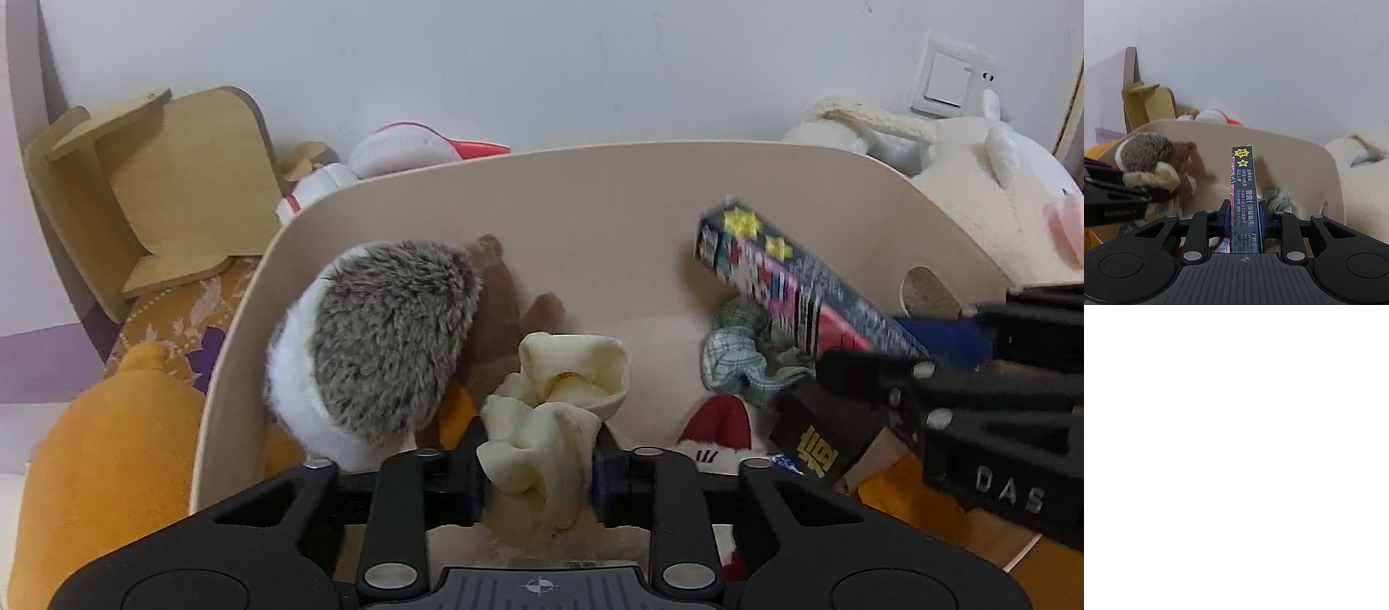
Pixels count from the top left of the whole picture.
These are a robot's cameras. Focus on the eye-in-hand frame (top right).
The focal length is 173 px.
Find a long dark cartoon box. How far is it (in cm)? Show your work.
Location: (1244, 187)
Endpoints: (1230, 201), (1257, 199)
Size in pixels = sqrt((1257 - 1230)^2 + (201 - 199)^2) = 27 px
Physical size ≈ 2.1 cm
Distance = focal length * physical size / size in pixels = 173 * 2.1 / 27 = 13.5 cm
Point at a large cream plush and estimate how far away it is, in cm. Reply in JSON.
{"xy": [1381, 187], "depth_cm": 14.2}
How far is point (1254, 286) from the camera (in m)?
0.041
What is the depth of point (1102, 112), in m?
0.526
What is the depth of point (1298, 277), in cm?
4.4
